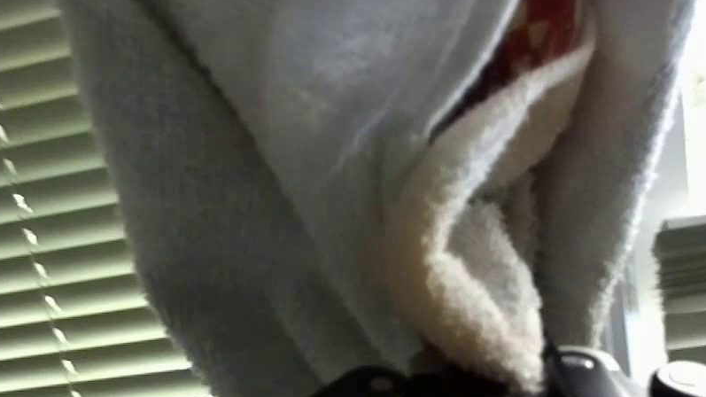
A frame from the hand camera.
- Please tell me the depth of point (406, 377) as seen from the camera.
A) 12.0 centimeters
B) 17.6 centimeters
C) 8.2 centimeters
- A
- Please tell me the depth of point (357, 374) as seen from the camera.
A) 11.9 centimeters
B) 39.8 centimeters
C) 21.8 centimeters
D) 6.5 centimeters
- A
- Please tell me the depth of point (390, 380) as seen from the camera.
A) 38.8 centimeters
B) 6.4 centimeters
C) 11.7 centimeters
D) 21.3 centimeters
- C
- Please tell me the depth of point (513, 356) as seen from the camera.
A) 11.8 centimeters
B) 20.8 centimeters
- A
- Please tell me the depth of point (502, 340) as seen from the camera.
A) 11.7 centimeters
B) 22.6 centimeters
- A
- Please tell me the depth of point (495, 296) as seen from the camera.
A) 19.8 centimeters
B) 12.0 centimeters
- B
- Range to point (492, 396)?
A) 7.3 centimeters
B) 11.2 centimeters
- B
